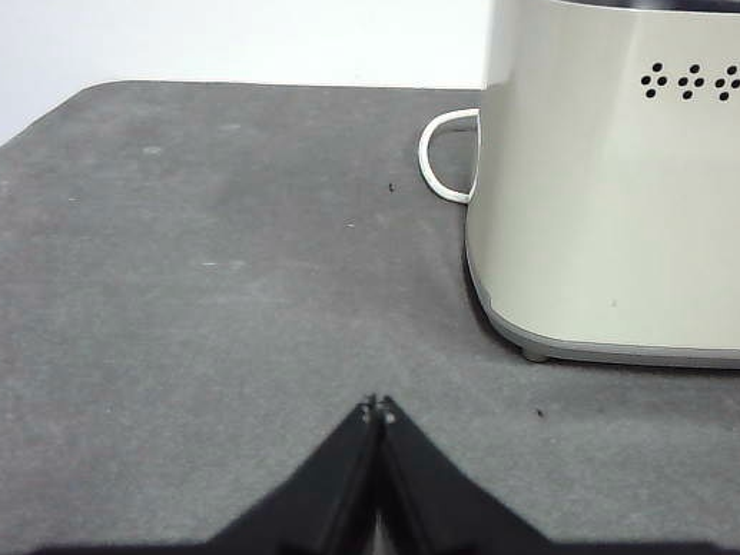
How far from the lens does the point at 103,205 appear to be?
45.7 cm

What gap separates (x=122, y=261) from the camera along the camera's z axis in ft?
1.300

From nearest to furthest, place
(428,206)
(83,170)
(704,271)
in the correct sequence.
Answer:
(704,271), (428,206), (83,170)

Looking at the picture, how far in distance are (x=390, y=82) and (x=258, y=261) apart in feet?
1.259

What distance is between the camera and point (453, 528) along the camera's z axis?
81 mm

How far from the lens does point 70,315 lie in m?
0.351

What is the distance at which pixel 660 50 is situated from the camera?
23.3 cm

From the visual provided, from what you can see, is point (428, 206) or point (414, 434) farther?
point (428, 206)

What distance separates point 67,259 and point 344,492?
35.7cm

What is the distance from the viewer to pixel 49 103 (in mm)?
715

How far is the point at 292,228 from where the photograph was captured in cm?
43.4

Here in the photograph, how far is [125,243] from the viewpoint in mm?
413

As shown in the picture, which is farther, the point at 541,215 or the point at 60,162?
the point at 60,162

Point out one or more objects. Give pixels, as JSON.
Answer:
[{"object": "white cord", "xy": [424, 152]}]

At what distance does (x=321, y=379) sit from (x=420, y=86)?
0.487m

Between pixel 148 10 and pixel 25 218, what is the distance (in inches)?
12.75

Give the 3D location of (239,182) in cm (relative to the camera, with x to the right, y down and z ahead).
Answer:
(-9.8, -7.2, 49.2)

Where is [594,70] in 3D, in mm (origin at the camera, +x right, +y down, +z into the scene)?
(84, -77, 243)
